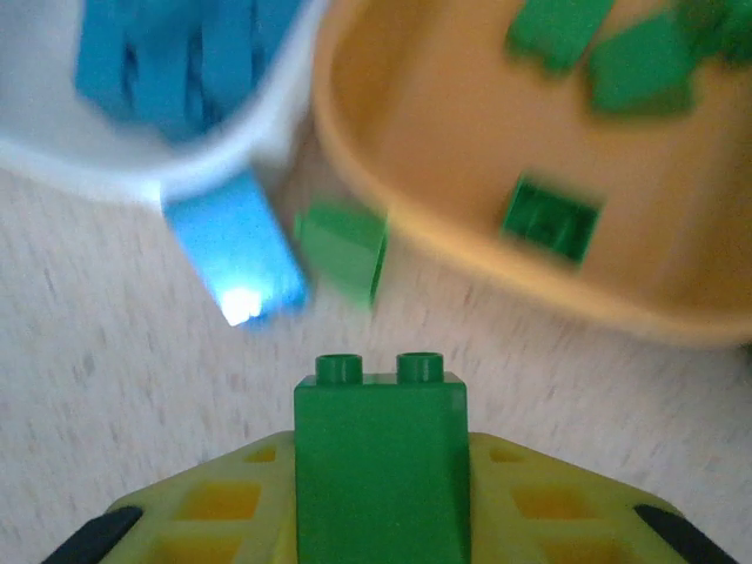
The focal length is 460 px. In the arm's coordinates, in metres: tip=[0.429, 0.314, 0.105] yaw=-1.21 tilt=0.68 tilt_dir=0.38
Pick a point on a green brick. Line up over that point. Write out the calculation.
Green brick: pixel (377, 452)
Where the gripper would land: (384, 457)
Offset right in the picture ≈ 0.000 m
Offset up in the picture ≈ 0.002 m
Picture right, in the arm's axes = (cos(yaw), sin(yaw)) = (cos(-1.21), sin(-1.21)) = (0.353, -0.936)
Picture up, in the arm's axes = (-sin(yaw), cos(yaw)) = (0.936, 0.353)
Move = offset right × picture right + offset up × picture up = 0.000 × (0.353, -0.936) + 0.002 × (0.936, 0.353) = (0.002, 0.001) m
Target = tip + move = (0.429, 0.314) + (0.002, 0.001) = (0.431, 0.315) m
Length of the move = √(0.002² + 0.001²) = 0.002 m
Lined up before moving (within 0.02 m)? 0.002 < 0.02, so yes
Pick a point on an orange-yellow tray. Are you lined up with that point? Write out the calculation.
Orange-yellow tray: pixel (470, 153)
Where the gripper would land: (384, 457)
Offset right in the picture ≈ 0.037 m
Offset up in the picture ≈ 0.111 m
Picture right, in the arm's axes = (cos(yaw), sin(yaw)) = (cos(-1.21), sin(-1.21)) = (0.353, -0.936)
Picture up, in the arm's axes = (-sin(yaw), cos(yaw)) = (0.936, 0.353)
Move = offset right × picture right + offset up × picture up = 0.037 × (0.353, -0.936) + 0.111 × (0.936, 0.353) = (0.117, 0.005) m
Target = tip + move = (0.429, 0.314) + (0.117, 0.005) = (0.546, 0.319) m
Length of the move = √(0.117² + 0.005²) = 0.117 m
Lined up (within 0.02 m)? 0.117 ≥ 0.02, so no
